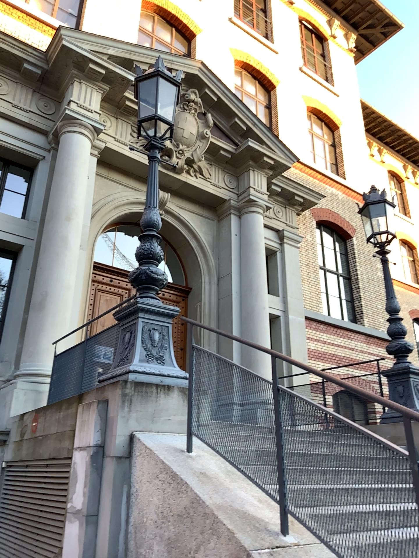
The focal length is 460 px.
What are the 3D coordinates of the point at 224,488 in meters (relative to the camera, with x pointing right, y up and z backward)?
(0.10, -1.33, -2.87)

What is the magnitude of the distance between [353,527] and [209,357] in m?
1.64

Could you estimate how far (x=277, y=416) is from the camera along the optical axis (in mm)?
2717

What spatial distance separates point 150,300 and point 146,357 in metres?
0.57

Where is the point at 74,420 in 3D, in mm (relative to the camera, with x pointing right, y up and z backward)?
(-1106, -1216, -3816)

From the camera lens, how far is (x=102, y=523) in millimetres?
3293

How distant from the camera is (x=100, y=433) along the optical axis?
355 cm

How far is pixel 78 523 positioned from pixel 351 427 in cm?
225

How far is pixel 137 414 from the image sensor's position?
11.8 ft

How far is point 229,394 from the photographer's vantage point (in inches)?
126

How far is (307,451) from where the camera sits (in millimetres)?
2436

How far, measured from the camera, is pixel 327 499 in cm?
224

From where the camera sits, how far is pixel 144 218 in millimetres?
4777

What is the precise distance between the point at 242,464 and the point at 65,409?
189cm

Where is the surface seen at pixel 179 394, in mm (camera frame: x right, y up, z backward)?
(-249, -1020, -3891)

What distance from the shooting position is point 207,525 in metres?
2.57

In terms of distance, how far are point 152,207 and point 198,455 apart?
8.43 ft
